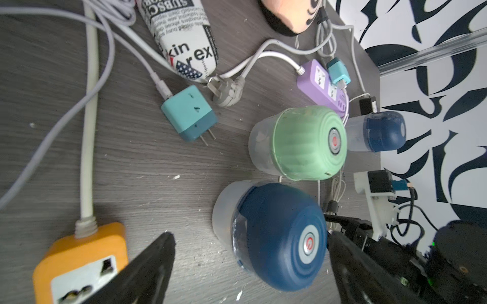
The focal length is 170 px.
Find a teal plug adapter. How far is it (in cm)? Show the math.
Position in the image: (188, 113)
Edge pixels: (176, 130), (209, 106)
Span in pixels = √((209 - 176)² + (130 - 106)²) = 41 px
Real span ≈ 4.3 cm
Depth = focal length × real span / span in pixels = 170 × 4.3 / 41 = 17.8 cm
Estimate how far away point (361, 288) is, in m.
0.070
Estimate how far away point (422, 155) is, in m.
0.586
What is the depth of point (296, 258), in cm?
13.5
